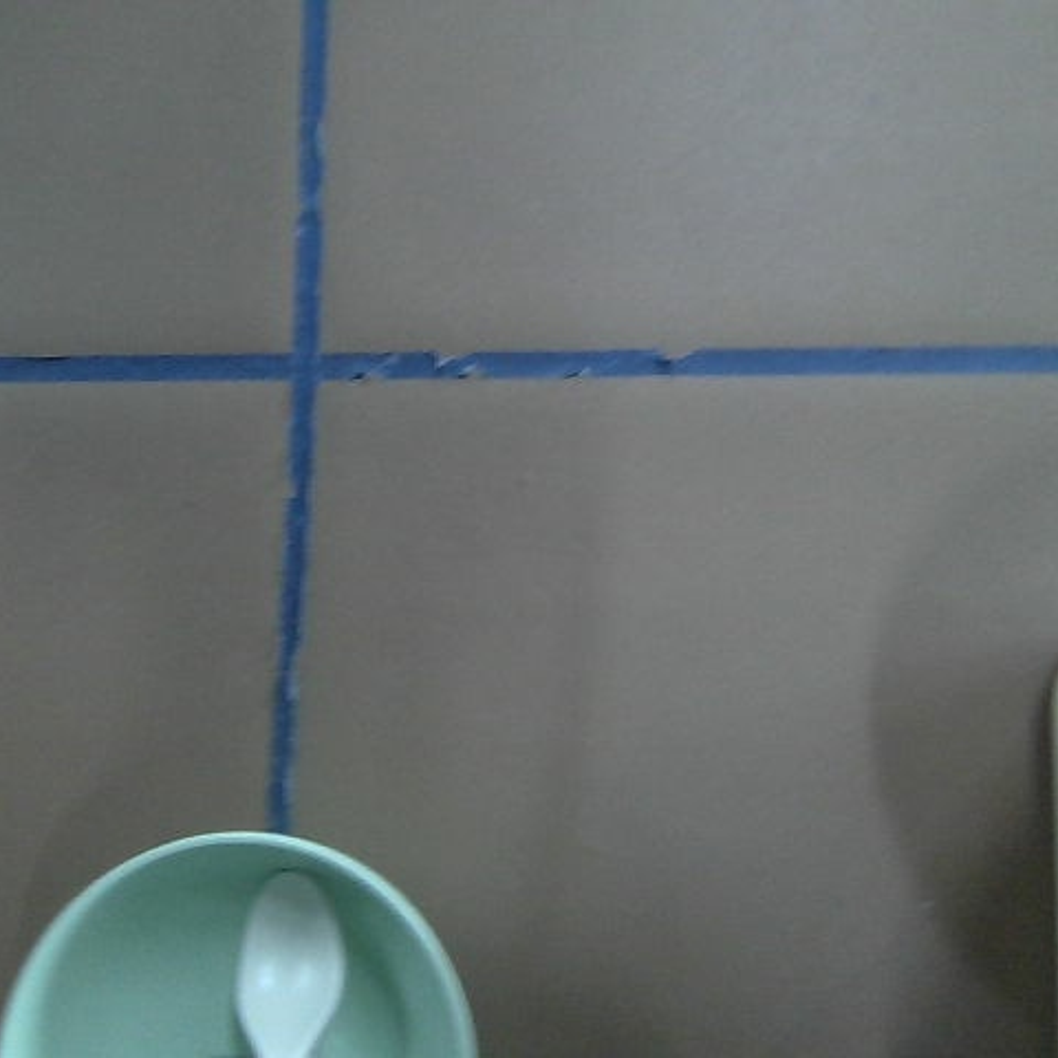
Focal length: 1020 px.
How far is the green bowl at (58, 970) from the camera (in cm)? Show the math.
Physical span ≈ 11.6 cm
Opposite edges: (38, 944), (441, 944)
Span in the image = 441 - 38 = 403 px
Distance from the camera = focal length × physical span / span in the image = 1020 × 11.6 / 403 = 29.4 cm
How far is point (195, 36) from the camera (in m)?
0.390
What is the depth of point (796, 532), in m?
0.352
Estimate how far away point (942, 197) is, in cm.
36.3
